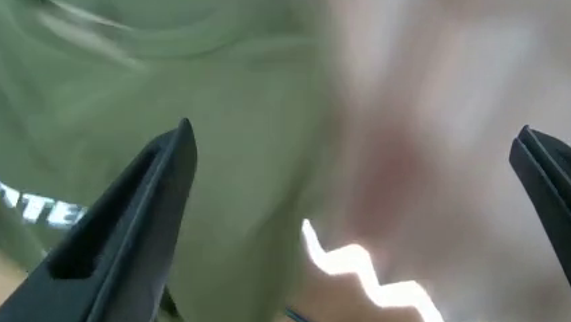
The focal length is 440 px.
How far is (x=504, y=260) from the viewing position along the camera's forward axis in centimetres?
81.6

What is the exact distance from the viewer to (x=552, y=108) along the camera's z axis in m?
0.562

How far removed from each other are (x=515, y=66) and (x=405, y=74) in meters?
0.162

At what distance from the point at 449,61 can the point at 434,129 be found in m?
0.135

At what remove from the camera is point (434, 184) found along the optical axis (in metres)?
0.788

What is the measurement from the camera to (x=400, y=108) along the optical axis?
0.712 m

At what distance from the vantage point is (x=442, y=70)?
0.621 m

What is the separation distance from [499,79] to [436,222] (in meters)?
0.364

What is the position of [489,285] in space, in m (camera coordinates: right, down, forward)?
(0.444, 0.269, 0.895)

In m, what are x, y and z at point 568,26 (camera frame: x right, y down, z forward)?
(0.339, -0.161, 0.483)

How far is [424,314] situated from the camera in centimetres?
107.0

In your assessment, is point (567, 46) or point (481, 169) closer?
point (567, 46)

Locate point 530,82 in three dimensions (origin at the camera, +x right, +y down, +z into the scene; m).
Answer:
(0.333, -0.106, 0.557)

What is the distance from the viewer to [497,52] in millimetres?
554

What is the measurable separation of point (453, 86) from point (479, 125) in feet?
0.254

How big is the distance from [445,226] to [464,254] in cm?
8.7

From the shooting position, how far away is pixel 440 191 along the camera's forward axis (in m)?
0.792

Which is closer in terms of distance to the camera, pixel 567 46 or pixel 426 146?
pixel 567 46

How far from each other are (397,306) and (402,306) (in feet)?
0.046

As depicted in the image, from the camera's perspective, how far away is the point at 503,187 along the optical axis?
0.700m
